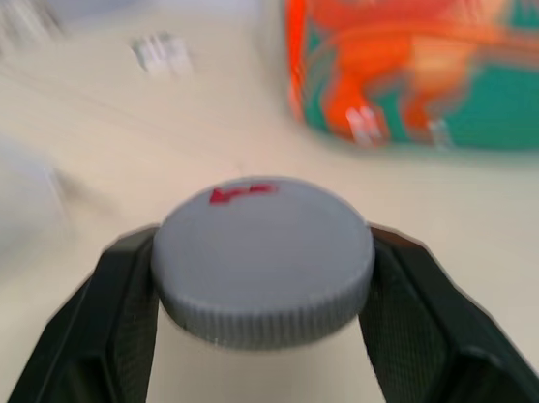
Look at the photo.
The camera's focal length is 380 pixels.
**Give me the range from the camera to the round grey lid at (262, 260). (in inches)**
3.0 inches.

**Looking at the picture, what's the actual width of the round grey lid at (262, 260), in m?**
0.044 meters.

